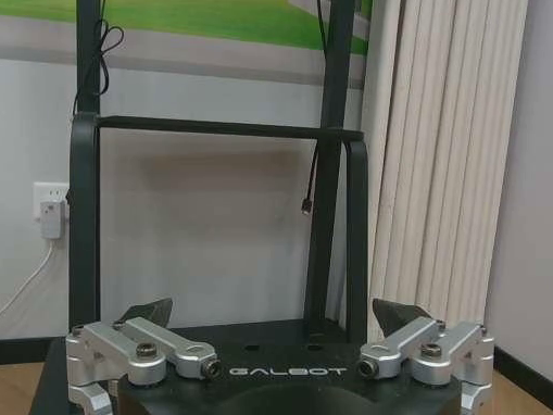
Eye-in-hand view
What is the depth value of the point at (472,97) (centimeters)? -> 102.8
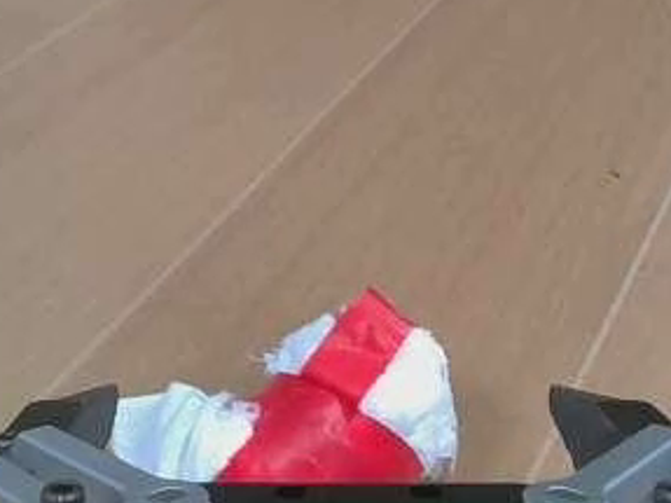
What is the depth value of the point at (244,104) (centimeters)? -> 41.2
